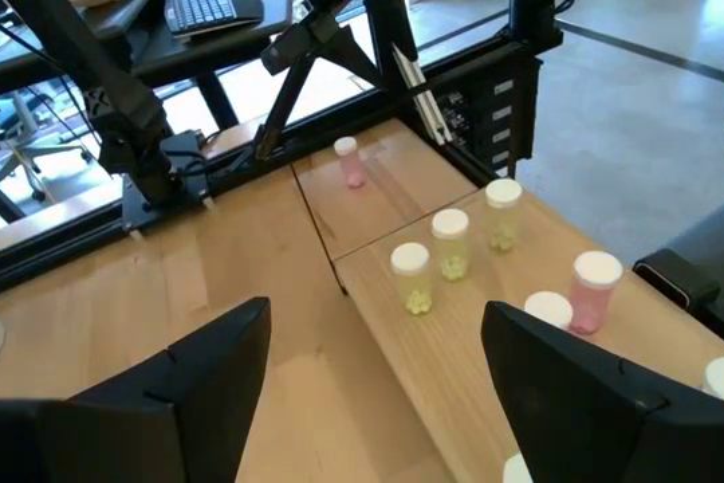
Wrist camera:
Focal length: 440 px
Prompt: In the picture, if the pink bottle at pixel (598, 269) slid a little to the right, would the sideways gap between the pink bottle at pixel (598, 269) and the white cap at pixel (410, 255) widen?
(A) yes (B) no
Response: (A) yes

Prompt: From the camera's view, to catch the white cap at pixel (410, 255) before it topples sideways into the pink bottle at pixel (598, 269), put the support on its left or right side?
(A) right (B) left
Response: (A) right

